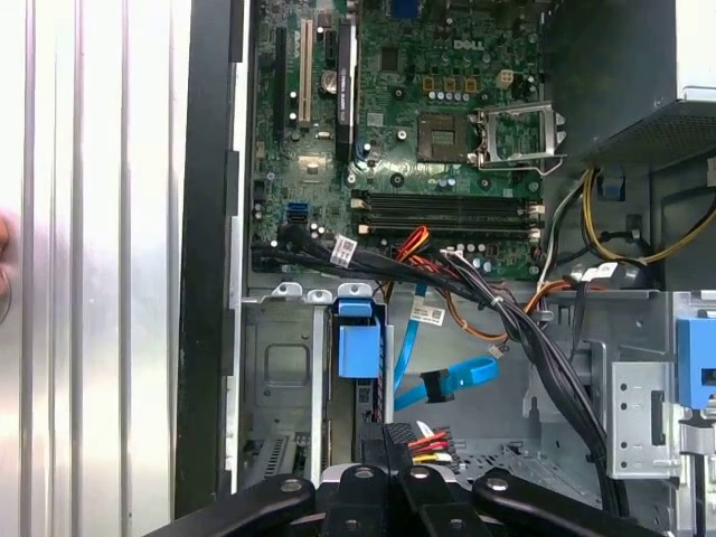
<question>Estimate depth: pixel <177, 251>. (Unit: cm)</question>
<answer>37.5 centimeters</answer>
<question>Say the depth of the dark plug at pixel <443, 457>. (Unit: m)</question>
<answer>0.240 meters</answer>
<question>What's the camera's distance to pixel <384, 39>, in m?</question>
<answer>0.377 meters</answer>
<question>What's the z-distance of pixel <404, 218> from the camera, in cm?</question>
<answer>36.2 centimeters</answer>
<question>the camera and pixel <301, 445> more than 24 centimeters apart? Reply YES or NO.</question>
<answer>YES</answer>
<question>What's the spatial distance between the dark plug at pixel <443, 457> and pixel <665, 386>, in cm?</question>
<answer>12.1 centimeters</answer>
